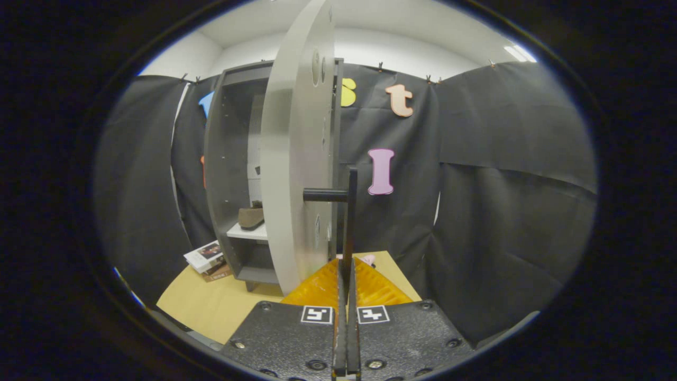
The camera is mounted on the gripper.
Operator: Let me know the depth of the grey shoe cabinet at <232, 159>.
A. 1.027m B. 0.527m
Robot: B
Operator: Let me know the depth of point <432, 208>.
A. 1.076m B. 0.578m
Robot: A
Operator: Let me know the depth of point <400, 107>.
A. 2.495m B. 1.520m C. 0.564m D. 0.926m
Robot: D
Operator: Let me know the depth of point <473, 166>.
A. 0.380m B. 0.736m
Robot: B
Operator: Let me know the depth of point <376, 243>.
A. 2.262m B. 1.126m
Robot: B
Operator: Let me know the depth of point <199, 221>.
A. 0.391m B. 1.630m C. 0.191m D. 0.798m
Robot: D
